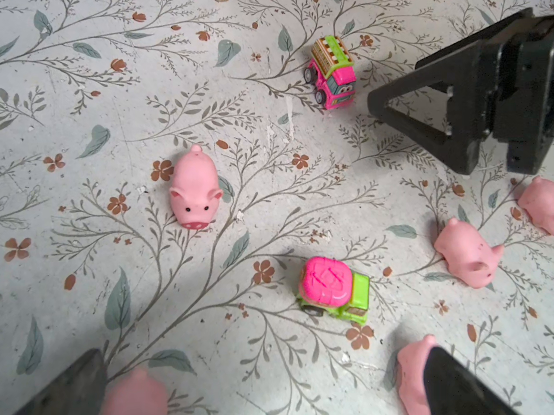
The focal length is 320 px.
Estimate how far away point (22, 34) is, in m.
0.245
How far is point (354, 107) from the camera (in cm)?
29.2
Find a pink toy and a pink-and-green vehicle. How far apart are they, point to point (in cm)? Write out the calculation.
Pink toy: pixel (195, 184), depth ≈ 19.9 cm
Pink-and-green vehicle: pixel (329, 72), depth ≈ 26.5 cm
Offset across the image ≈ 12.8 cm
Depth offset = 26.5 − 19.9 = 6.6 cm
Total distance = √(offset across the image² + depth offset²) = √(12.8² + 6.6²) = 14.4 cm
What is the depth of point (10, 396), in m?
0.161
